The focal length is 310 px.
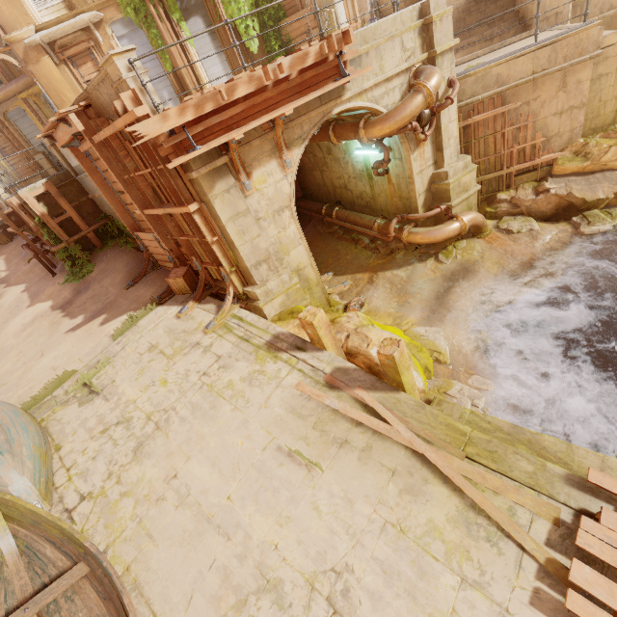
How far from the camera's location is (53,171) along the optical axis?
809 inches

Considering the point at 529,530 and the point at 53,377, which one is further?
the point at 53,377

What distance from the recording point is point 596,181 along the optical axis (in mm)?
9492

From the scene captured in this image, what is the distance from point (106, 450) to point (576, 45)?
1508 cm

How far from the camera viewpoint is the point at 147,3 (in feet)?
41.8

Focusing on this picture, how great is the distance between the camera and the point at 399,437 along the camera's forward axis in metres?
5.15

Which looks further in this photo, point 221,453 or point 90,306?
point 90,306

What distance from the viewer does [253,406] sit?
6168 mm

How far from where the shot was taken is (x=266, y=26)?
1471 centimetres

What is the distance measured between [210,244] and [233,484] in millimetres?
5091

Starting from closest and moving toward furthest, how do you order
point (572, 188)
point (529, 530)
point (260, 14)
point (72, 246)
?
point (529, 530), point (572, 188), point (72, 246), point (260, 14)

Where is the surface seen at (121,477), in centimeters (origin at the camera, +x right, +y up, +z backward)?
(-345, -313, -571)

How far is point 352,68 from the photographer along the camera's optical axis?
7.04 metres

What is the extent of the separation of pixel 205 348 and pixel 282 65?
611 centimetres

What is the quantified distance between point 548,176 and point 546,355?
253 inches

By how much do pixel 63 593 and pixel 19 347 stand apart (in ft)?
27.1

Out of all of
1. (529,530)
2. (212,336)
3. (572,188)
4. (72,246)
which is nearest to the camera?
(529,530)

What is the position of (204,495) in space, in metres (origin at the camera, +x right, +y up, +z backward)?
(-1.74, -3.13, -5.18)

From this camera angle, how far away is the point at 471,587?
149 inches

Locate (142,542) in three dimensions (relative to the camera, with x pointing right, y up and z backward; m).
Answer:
(-2.63, -3.70, -4.88)

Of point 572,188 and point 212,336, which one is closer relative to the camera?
point 212,336

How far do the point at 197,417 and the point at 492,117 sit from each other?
1167 cm

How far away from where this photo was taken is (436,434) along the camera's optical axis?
509cm
